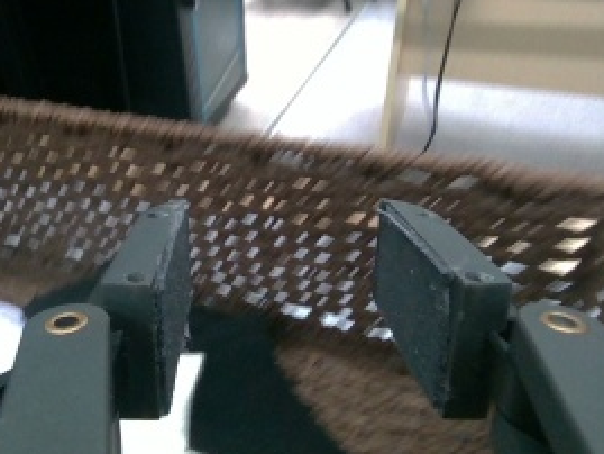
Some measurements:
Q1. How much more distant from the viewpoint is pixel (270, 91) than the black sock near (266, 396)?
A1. Roughly 1.90 metres.

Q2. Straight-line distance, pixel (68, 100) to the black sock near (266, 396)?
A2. Roughly 1.41 metres.

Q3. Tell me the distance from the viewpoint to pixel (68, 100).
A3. Roughly 1.37 metres.

